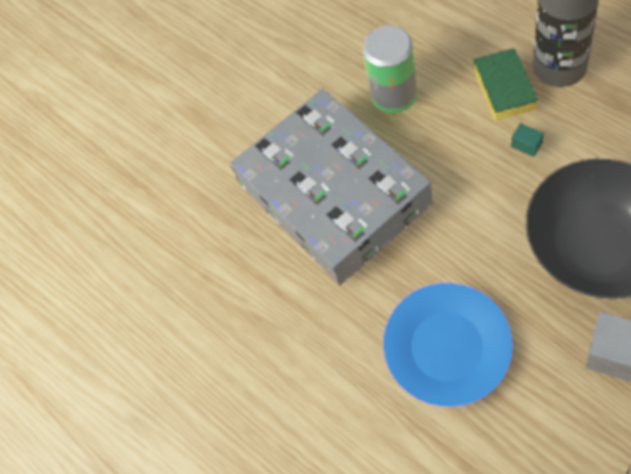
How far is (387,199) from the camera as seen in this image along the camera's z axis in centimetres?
116.3

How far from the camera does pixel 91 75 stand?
139.9cm

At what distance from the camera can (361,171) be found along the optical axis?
1.19 m

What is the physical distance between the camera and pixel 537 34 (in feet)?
3.95

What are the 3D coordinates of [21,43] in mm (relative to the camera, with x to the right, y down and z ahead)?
(-462, -304, 1447)

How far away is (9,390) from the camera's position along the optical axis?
3.935 feet

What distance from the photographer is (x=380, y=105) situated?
50.23 inches

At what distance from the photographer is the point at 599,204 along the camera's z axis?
117.5 centimetres

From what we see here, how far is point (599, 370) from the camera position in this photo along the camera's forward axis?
1.09 metres

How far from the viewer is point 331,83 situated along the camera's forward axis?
4.351 feet

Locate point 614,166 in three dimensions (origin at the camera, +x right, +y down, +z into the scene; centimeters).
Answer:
(37.4, -8.8, 114.8)

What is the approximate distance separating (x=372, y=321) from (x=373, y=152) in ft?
0.70

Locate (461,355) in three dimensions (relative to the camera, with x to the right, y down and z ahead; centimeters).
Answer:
(17.4, 14.0, 112.5)
